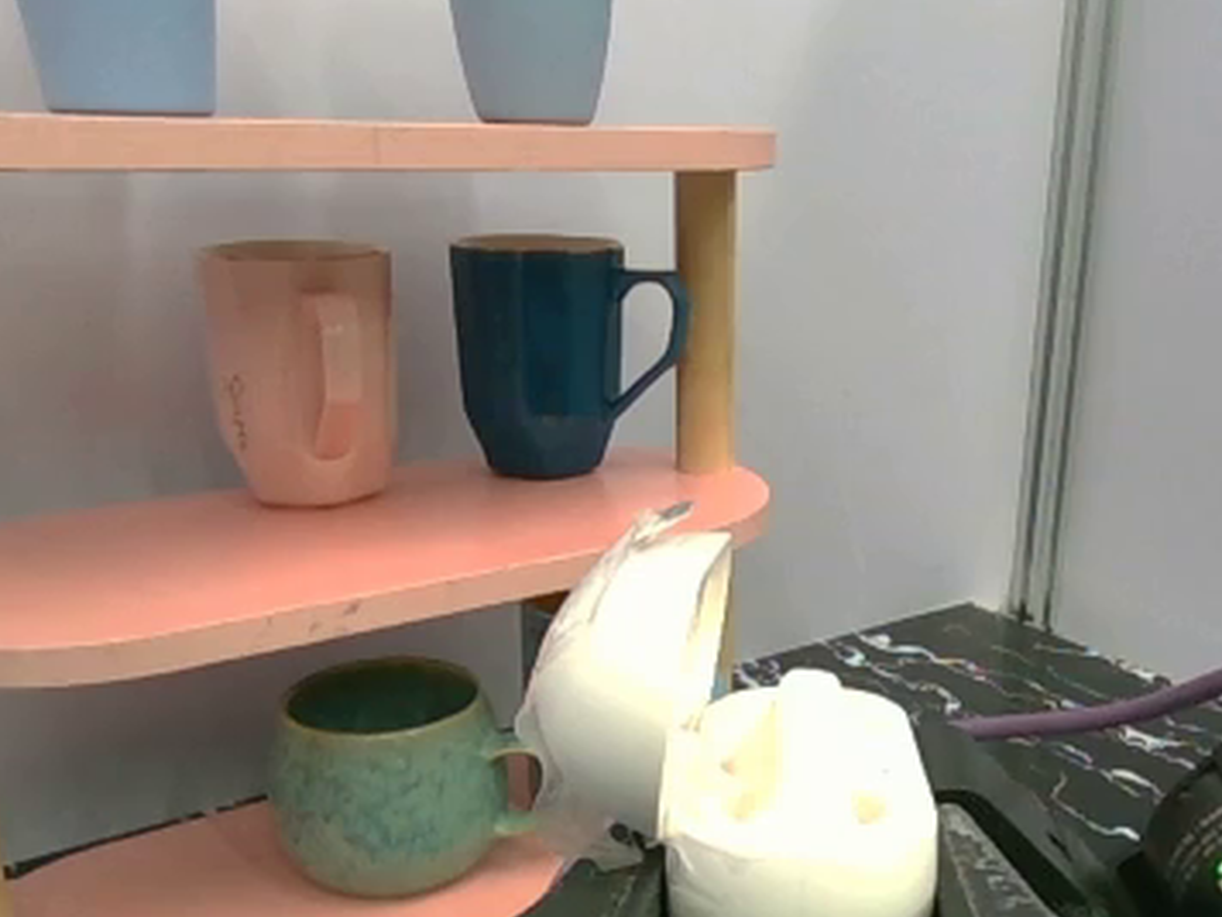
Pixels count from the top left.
<question>Distance of the green mug from the lens? Give it in centimeters. Tell me briefly.</question>
<answer>The green mug is at a depth of 57.7 centimeters.</answer>
<question>The green mug width? Give it in centimeters. Tell me briefly.</question>
<answer>The width of the green mug is 10.2 centimeters.</answer>
